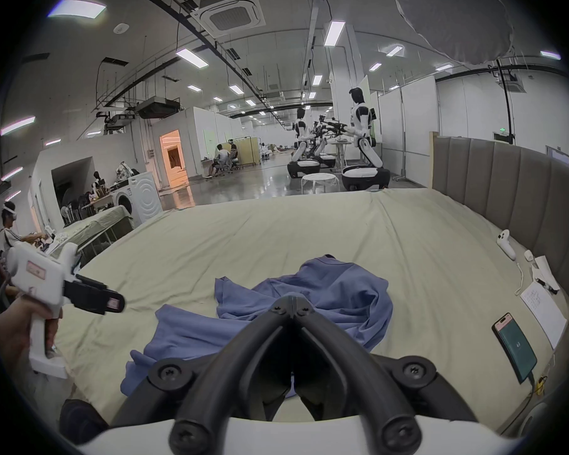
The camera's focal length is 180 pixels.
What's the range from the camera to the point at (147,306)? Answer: That's 332 mm.
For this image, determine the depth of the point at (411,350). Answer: I'd estimate 188 mm.
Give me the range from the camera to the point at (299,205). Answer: Roughly 873 mm from the viewpoint.
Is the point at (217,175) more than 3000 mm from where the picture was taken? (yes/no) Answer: Yes
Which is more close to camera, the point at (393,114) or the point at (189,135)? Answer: the point at (393,114)
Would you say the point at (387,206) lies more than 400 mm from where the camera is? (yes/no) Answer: Yes
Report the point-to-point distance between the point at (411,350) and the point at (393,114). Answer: I'd say 3989 mm.
